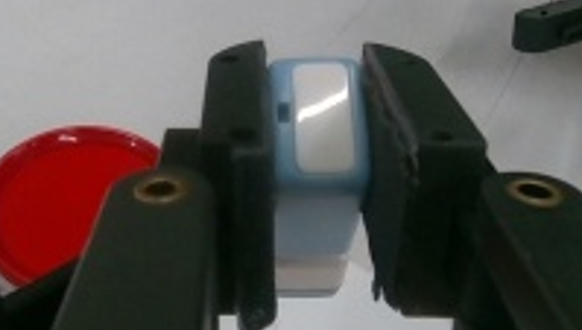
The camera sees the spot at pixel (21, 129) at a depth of 25.7cm.
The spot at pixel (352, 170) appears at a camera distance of 10.3cm.
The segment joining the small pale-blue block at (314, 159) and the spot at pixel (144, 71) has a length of 21.0cm.
